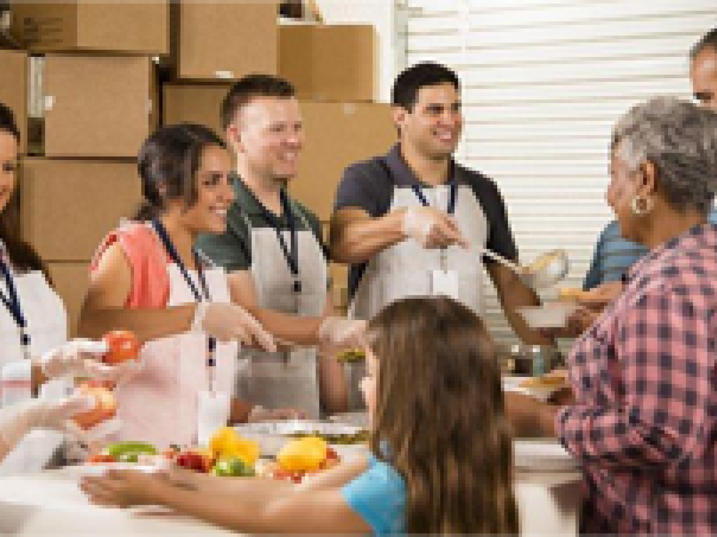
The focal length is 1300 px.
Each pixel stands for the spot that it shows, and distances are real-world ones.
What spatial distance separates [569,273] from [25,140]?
6.26 feet

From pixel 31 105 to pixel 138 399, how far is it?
1.46 m

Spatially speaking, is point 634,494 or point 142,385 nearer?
point 634,494

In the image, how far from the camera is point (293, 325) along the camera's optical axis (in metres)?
3.22

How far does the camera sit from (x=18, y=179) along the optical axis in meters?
3.87

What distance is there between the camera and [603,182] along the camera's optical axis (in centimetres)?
463

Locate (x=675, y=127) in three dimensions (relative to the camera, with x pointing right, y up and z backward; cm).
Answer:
(53, 23, -217)

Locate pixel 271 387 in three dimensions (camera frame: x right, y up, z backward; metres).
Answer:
(-0.23, -0.32, -3.49)

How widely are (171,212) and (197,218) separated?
66 millimetres

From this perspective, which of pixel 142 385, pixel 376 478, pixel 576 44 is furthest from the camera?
pixel 576 44

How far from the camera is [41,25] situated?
396 centimetres

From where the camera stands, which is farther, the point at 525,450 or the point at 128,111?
the point at 128,111

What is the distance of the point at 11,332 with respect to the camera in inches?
102

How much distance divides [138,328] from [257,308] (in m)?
0.54

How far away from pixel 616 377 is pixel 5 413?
1085mm

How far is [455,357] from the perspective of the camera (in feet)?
6.41

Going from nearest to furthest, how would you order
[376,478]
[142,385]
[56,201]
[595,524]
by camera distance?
[376,478], [595,524], [142,385], [56,201]

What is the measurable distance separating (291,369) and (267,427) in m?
0.72

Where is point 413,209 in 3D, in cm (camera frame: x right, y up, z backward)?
(15, 16, -356)

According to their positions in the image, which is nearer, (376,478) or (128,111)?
(376,478)

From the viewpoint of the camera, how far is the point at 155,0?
3960mm

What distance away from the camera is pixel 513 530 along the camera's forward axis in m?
1.96

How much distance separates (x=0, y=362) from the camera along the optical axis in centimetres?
254
